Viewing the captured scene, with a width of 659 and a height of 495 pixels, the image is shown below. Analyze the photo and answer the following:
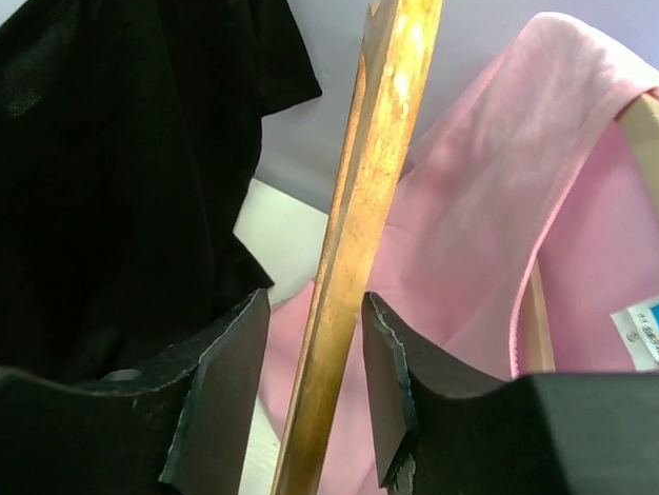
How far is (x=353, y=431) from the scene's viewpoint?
39.9cm

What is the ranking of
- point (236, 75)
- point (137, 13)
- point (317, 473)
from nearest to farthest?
point (317, 473) → point (137, 13) → point (236, 75)

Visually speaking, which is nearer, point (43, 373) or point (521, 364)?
point (521, 364)

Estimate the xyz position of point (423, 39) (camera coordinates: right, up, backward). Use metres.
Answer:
(0.021, 0.047, -0.093)

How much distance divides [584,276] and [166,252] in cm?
31.2

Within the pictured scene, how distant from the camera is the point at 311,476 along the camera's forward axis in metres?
0.12

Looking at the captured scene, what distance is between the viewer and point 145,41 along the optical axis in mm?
248

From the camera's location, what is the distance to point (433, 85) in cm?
38.4

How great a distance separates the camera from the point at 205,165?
391mm

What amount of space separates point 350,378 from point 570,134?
313 mm

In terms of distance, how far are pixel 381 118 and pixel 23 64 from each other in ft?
0.67

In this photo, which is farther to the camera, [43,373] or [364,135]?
[43,373]

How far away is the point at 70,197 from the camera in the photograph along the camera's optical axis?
0.856ft

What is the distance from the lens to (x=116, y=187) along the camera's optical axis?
28.3cm

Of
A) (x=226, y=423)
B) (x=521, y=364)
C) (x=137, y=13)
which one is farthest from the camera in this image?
(x=137, y=13)

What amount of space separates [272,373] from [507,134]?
318 mm

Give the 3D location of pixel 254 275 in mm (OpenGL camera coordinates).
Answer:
(-91, -34, -501)

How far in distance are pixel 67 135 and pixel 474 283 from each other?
279 millimetres

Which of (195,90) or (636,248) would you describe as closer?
(636,248)

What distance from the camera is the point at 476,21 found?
1.059ft

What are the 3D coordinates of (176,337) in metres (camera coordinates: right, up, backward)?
(-0.157, -0.092, -0.420)

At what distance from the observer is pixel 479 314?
26.2 cm
